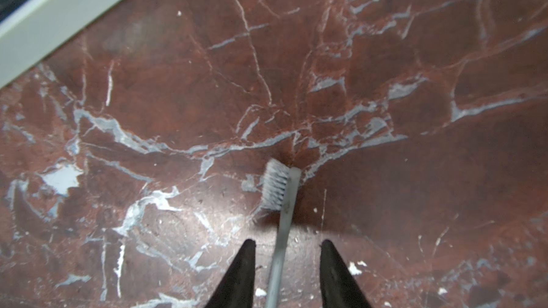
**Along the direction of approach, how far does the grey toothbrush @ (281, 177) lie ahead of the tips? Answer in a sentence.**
The fingertips would draw even with the grey toothbrush @ (281, 177) after a forward move of 2.0 centimeters.

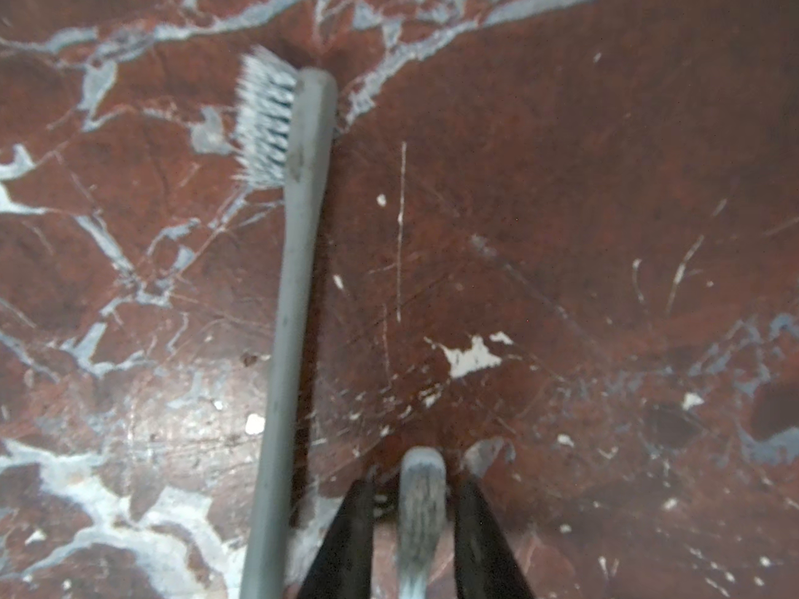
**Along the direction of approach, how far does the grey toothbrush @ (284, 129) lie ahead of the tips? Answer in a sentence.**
The fingertips would draw even with the grey toothbrush @ (284, 129) after a forward move of 2.0 centimeters.

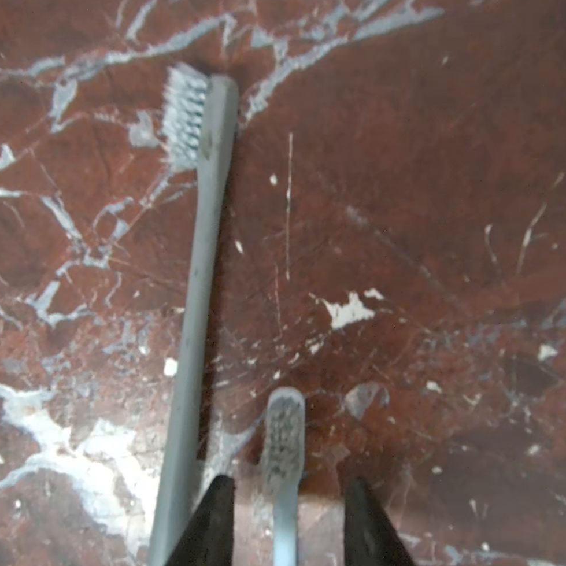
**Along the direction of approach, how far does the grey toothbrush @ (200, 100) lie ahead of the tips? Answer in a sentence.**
The fingertips would draw even with the grey toothbrush @ (200, 100) after a forward move of 3.8 centimeters.

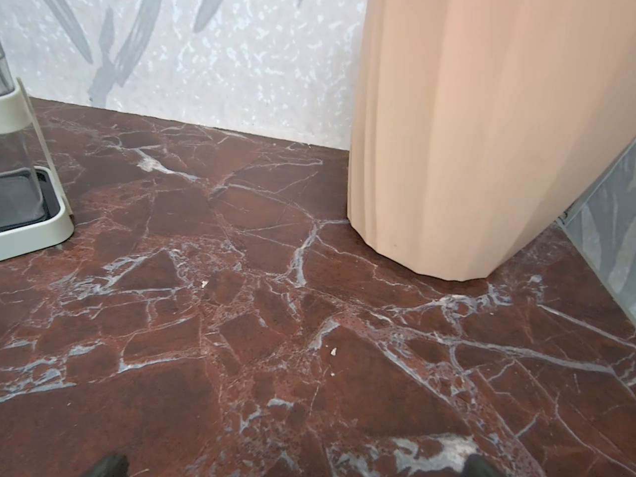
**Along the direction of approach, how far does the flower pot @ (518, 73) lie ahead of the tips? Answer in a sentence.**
The fingertips would draw even with the flower pot @ (518, 73) after a forward move of 12.2 centimeters.

